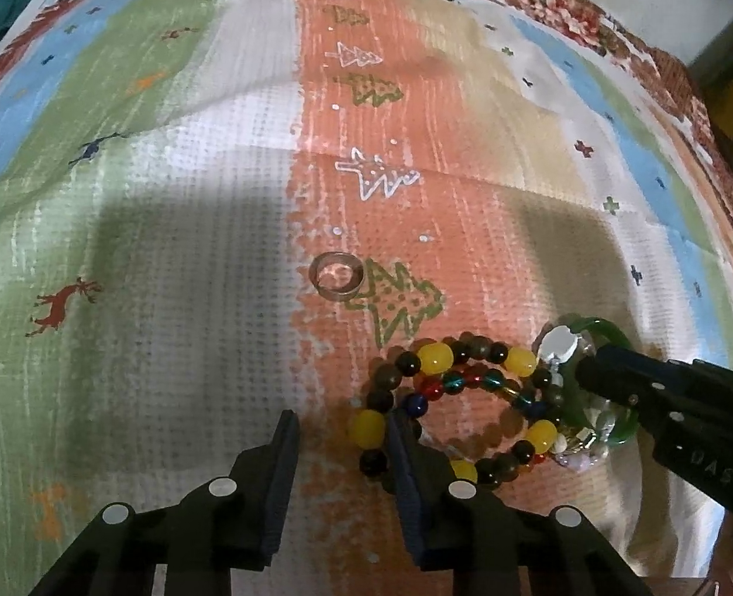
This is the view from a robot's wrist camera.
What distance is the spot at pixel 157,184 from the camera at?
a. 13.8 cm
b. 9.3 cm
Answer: a.
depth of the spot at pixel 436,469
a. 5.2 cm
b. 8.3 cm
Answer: b.
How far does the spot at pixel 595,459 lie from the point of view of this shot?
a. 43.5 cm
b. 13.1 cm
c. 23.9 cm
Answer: b.
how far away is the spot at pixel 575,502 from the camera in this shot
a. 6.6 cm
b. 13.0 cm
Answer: b.
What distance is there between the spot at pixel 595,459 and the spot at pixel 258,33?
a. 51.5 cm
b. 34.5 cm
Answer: b.
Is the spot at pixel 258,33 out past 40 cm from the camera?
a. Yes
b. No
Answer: b.
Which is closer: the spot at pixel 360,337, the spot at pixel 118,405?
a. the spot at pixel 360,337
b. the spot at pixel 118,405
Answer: b.
